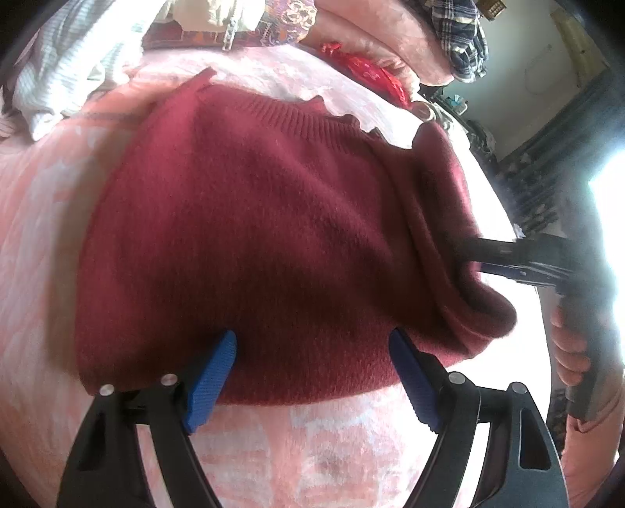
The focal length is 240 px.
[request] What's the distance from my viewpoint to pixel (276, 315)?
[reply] I'd estimate 12.6 centimeters.
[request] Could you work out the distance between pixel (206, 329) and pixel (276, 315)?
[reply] About 3.8 centimeters, straight-line.
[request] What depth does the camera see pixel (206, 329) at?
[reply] Maybe 11.0 centimeters.
